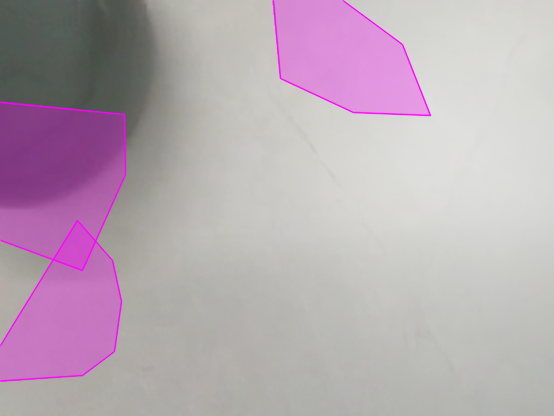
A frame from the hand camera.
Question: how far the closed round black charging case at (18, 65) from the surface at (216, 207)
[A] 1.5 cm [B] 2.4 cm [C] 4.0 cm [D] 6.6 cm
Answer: C

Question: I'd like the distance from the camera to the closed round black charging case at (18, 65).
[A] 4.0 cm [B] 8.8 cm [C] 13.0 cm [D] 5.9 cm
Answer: C

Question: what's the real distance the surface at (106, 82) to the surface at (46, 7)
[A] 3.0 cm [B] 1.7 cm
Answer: B

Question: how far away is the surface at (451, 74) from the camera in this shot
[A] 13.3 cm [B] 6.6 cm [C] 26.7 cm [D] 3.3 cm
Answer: A

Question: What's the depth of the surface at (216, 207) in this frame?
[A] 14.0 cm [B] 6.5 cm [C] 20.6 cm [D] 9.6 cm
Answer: A

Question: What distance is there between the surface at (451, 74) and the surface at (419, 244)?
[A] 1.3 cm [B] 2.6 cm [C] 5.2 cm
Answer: B

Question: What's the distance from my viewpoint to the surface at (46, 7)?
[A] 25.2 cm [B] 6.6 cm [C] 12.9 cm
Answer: C

